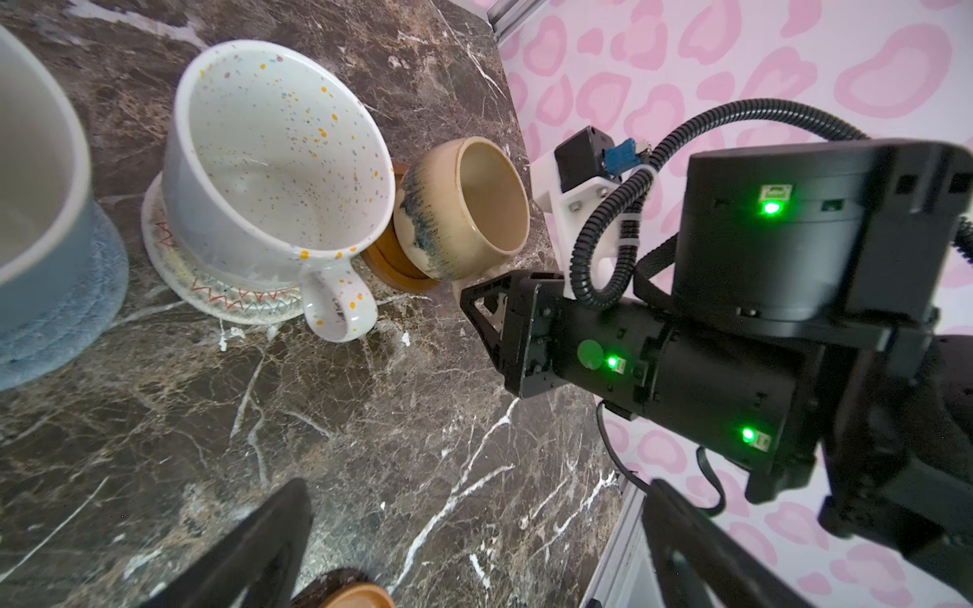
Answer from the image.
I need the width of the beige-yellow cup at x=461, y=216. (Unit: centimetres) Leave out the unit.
11.0
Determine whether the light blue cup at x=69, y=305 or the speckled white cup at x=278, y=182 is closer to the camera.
light blue cup
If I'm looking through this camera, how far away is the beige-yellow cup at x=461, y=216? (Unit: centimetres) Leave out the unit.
22.8
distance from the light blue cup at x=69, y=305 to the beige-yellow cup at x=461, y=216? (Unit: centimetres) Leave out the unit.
19.9
